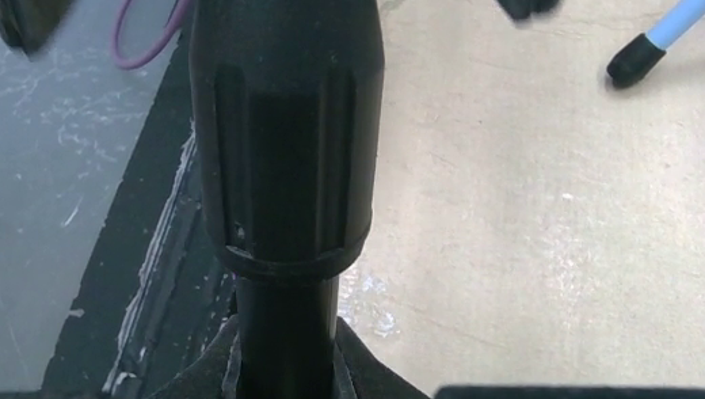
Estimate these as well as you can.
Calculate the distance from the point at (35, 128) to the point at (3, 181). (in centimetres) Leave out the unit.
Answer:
5.0
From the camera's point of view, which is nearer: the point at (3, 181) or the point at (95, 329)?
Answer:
point at (95, 329)
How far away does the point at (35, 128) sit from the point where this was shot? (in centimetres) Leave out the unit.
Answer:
45.5
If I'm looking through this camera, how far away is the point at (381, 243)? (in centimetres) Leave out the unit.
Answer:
33.9
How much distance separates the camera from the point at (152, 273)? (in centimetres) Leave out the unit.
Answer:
36.2
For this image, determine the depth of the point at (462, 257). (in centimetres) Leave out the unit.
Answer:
32.3
